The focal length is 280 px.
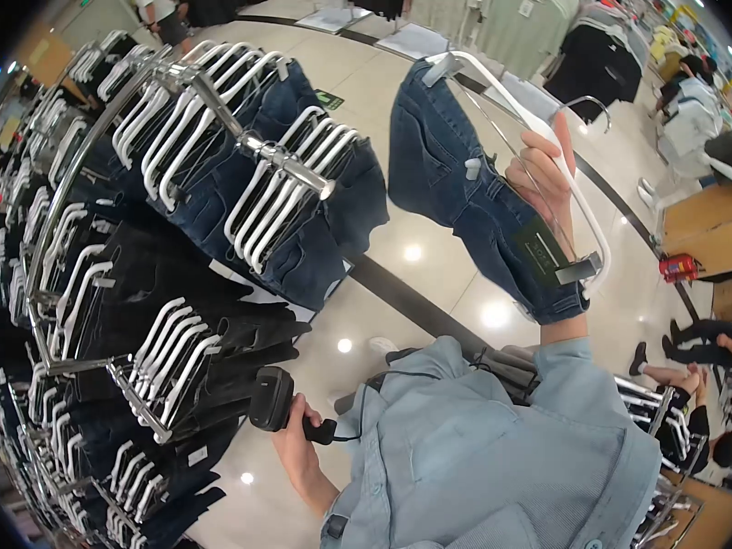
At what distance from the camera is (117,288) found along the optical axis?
0.435m

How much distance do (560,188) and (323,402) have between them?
1.567 meters

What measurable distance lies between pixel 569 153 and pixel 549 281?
0.156 metres

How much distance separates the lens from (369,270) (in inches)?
63.23

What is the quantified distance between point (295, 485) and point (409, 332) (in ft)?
4.087

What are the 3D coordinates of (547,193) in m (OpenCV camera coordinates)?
(0.205, -0.095, 0.263)

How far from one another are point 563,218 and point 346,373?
59.84 inches

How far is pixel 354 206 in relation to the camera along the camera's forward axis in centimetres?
78.8

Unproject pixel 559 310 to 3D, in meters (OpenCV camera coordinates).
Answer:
(0.242, 0.043, 0.292)

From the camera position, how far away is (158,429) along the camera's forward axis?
1.221ft

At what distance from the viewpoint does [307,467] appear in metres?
0.332

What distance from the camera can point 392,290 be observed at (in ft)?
5.128

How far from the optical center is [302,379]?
1640 mm

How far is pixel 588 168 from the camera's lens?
188.9 centimetres

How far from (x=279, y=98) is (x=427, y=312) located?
4.214 feet

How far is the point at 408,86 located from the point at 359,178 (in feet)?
1.170

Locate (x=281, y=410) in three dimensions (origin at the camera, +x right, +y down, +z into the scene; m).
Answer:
(-0.115, 0.182, 0.337)

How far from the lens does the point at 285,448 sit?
33.8cm
